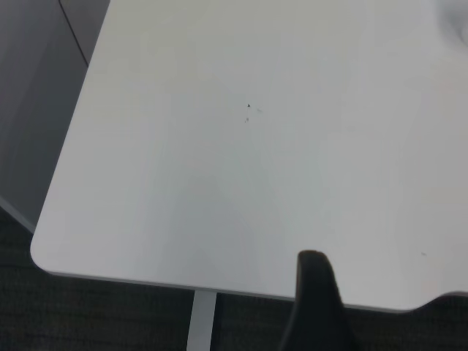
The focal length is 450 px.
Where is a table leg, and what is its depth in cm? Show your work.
Location: (199, 340)
Opposite edges: (191, 320), (212, 322)
Size in pixels = sqrt((212 - 191)^2 + (322 - 320)^2) = 21 px
Physical size: about 5.8 cm
Distance = focal length * physical size / size in pixels = 450 * 5.8 / 21 = 124.3 cm
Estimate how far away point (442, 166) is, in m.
0.521
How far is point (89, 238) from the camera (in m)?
0.485
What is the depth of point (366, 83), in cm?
57.5
